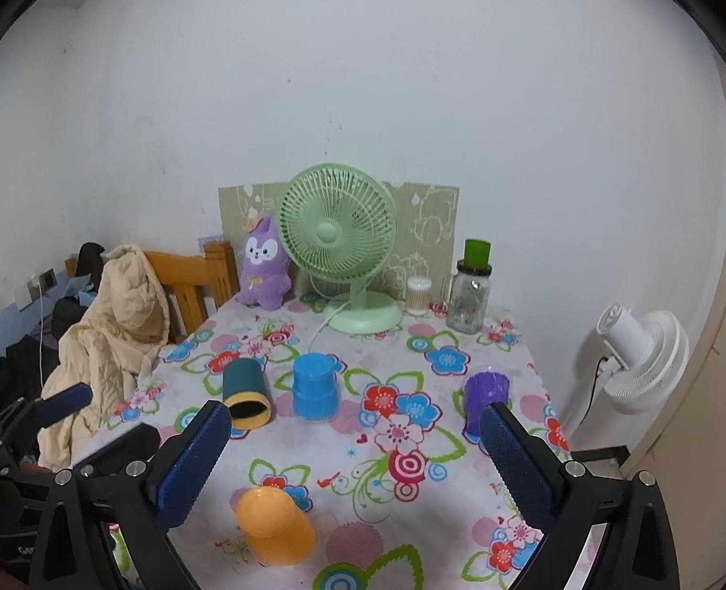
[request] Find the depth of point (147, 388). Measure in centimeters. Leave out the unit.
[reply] 41.5
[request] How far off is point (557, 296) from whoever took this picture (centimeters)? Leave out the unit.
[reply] 67.4
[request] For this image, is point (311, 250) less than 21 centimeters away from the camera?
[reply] no
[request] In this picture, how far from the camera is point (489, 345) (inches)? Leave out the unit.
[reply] 22.0
